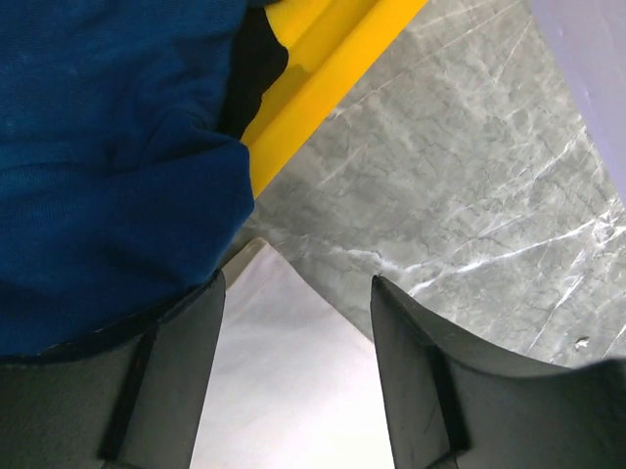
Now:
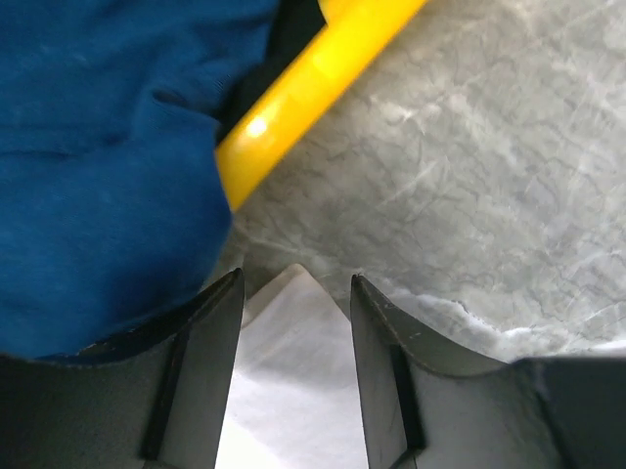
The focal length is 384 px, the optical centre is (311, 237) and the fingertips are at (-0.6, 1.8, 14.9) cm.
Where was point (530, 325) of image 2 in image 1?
[421, 262]
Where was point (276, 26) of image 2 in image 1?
[236, 39]
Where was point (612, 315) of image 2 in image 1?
[468, 248]
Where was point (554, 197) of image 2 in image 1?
[435, 171]
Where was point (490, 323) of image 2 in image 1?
[396, 264]
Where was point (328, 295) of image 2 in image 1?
[283, 258]
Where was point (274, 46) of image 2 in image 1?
[237, 56]
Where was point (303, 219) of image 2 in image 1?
[261, 200]
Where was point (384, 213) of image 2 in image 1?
[323, 190]
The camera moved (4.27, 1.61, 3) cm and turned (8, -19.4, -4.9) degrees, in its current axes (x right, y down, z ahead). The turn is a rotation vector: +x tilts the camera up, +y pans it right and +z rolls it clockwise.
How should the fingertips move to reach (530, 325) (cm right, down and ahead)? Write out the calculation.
In image 1: (421, 262)
Lens distortion: small
With the camera's turn undone = (421, 262) rotated by (-8, 19.4, 4.9) degrees = (583, 344)
Shift in x = 583 - 530 = 53 px
Pixels from centre = 583 - 311 = 272 px
Depth = (focal length · move right - pixels from centre · move ahead) / shift = (384 · 4.27 - 272 · 3) / 53 = (1639.68 - 816) / 53 = 823.68 / 53 = 15.5 cm
Right of the camera = (x - centre x) · depth / focal length = (530 - 311) · 15.5 / 384 = 8.8 cm
Down from the camera = (y - centre y) · depth / focal length = (325 - 237) · 15.5 / 384 = 3.6 cm
Offset = (right, down, depth) - fingertips = (8.8, 3.6, 15.5) - (-0.6, 1.8, 14.9) = (9.4, 1.8, 0.6) cm
If I closed now, would that point be between the fingertips? no
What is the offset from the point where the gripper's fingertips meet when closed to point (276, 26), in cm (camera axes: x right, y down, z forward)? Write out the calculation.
In image 1: (236, 39)
Lens distortion: small
With the camera's turn undone = (236, 39) rotated by (-8, 19.4, 4.9) degrees = (382, 103)
Shift in x = 382 - 276 = 106 px
Pixels from centre = 382 - 311 = 71 px
Depth = (focal length · move right - pixels from centre · move ahead) / shift = (384 · 4.27 - 71 · 3) / 106 = (1639.68 - 213) / 106 = 1426.68 / 106 = 13.5 cm
Right of the camera = (x - centre x) · depth / focal length = (276 - 311) · 13.5 / 384 = -1.2 cm
Down from the camera = (y - centre y) · depth / focal length = (26 - 237) · 13.5 / 384 = -7.4 cm
Offset = (right, down, depth) - fingertips = (-1.2, -7.4, 13.5) - (-0.6, 1.8, 14.9) = (-0.6, -9.2, -1.4) cm
If I closed now, would that point be between the fingertips? no
